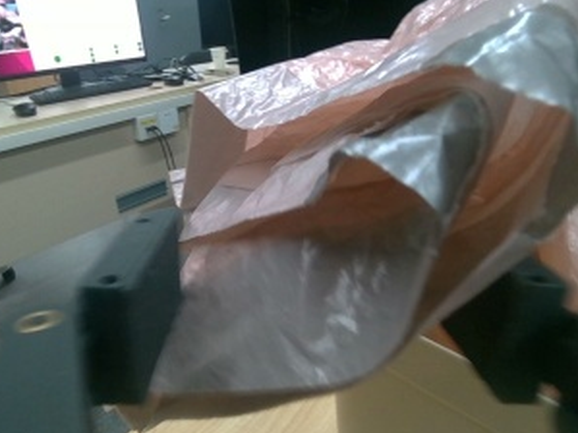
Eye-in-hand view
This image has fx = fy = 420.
How far does the spot at pixel (370, 16) lie from the point of view of this shot in meters? Digits only.
Answer:
1.33
How far does the spot at pixel (87, 87) lie from the point of view of this shot in meters? Digits only.
Answer:
1.54
How far does the spot at pixel (308, 217) lie from the point of view of this shot in meters? Digits only.
Answer:
0.09
How far does the spot at pixel (142, 248) lie from the point of view of this shot in meters? Digits only.
Answer:
0.08
